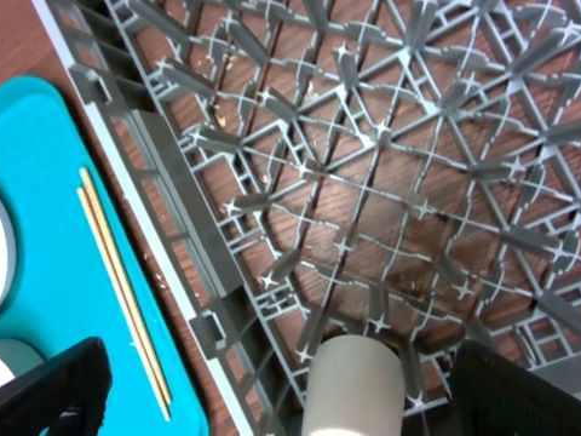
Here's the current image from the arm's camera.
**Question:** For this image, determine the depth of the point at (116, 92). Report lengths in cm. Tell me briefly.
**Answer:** About 29.0 cm from the camera.

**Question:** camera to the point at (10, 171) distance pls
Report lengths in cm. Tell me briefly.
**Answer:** It's 39.2 cm away.

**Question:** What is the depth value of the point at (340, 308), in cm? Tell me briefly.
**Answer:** 34.0 cm from the camera.

